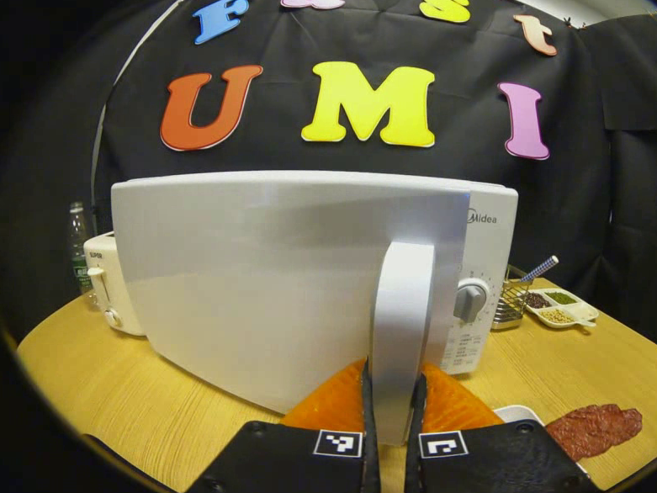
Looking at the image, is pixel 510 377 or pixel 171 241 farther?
pixel 510 377

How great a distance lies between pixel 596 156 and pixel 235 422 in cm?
112.8

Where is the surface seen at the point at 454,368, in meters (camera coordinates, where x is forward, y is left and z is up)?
(0.241, -0.129, -0.153)

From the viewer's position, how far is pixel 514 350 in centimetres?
27.8

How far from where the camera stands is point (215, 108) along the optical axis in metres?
0.60

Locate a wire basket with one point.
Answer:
(507, 302)

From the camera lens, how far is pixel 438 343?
127 mm

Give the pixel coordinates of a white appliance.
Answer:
[105,282]

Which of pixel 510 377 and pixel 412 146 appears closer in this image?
pixel 510 377

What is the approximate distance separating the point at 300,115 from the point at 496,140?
52.2 cm

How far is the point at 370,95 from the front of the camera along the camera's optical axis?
584 millimetres

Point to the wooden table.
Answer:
(129, 412)

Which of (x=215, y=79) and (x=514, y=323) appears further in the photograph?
(x=215, y=79)

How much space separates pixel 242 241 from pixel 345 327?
2.91 inches

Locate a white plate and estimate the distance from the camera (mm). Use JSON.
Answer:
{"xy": [511, 414], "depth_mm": 153}

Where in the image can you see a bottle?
(79, 246)

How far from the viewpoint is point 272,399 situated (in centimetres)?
18.1

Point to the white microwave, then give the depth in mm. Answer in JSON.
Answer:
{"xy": [264, 278], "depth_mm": 140}

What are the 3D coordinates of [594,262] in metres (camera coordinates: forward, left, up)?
(0.561, -0.864, -0.065)

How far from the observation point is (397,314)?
9.4 cm

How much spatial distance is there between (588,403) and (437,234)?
323mm

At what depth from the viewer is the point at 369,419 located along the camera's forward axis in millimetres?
79

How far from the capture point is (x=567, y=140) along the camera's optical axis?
1.680ft
